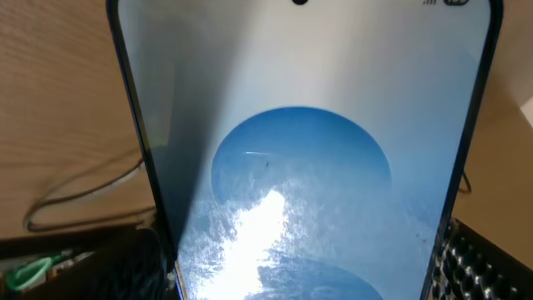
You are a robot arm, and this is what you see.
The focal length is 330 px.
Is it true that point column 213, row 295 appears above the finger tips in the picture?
No
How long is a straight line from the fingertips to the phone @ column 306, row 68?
Approx. 0.05 m
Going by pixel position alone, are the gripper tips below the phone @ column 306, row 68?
Yes
